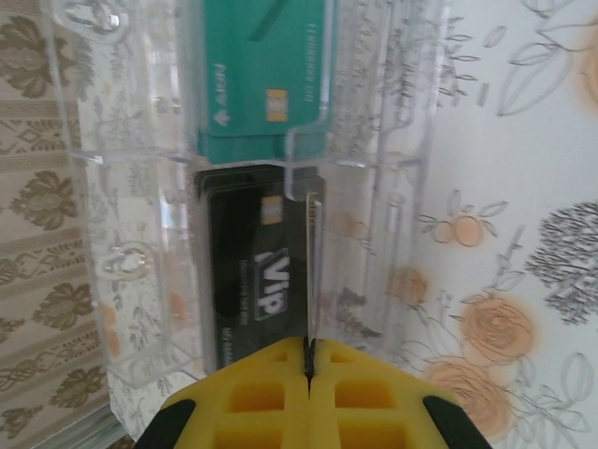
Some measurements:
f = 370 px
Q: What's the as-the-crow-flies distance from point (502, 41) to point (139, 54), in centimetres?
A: 23.9 centimetres
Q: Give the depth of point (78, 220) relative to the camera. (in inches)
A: 16.6 inches
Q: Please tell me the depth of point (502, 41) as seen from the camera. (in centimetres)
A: 12.5 centimetres
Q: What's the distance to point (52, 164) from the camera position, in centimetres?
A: 37.9 centimetres
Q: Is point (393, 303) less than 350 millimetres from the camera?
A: Yep
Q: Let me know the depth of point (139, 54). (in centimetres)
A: 26.1 centimetres
